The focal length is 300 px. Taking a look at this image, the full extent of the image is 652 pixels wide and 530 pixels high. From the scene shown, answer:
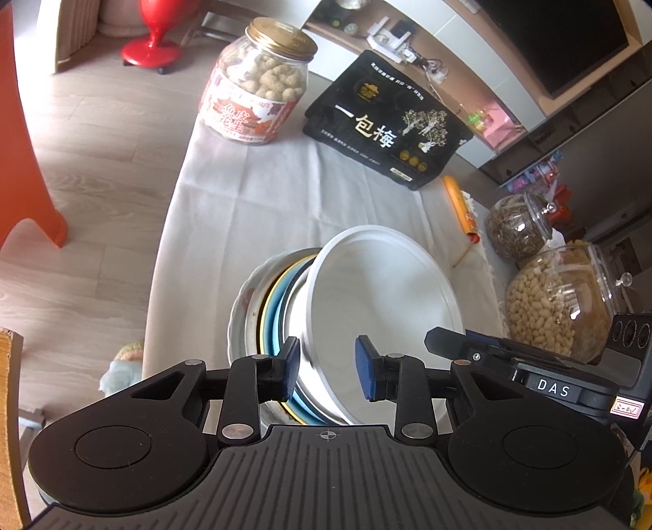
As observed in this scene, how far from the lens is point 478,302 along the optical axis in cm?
52.2

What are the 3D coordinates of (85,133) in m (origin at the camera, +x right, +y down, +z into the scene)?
(-0.700, -0.392, 0.611)

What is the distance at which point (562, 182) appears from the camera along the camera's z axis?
8.717 feet

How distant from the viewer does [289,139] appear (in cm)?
41.4

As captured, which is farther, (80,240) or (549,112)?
(549,112)

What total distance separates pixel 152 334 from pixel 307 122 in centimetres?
36.2

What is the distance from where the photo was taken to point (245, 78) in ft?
0.933

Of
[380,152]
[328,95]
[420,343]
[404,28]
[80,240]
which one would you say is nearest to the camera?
[420,343]

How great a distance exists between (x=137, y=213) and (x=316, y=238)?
21.26 inches

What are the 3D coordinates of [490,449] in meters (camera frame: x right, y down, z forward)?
(0.035, 0.039, 0.050)

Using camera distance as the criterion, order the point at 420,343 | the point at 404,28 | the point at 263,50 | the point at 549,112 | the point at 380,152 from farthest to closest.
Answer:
the point at 549,112 → the point at 404,28 → the point at 380,152 → the point at 263,50 → the point at 420,343

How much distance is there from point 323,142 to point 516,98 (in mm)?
1919

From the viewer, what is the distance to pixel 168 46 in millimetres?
840

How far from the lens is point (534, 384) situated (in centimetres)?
13.5

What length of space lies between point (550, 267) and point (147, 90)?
1.273 meters

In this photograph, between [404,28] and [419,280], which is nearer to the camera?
[419,280]

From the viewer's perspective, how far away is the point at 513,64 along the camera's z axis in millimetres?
1369

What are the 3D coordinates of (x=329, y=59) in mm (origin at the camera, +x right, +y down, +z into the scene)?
(14, -1079, 1304)

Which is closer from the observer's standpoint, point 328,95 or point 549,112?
point 328,95

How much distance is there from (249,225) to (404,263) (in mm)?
181

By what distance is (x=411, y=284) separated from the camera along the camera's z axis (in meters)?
0.209

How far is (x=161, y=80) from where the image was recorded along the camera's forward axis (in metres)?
0.833

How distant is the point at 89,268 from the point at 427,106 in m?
0.734
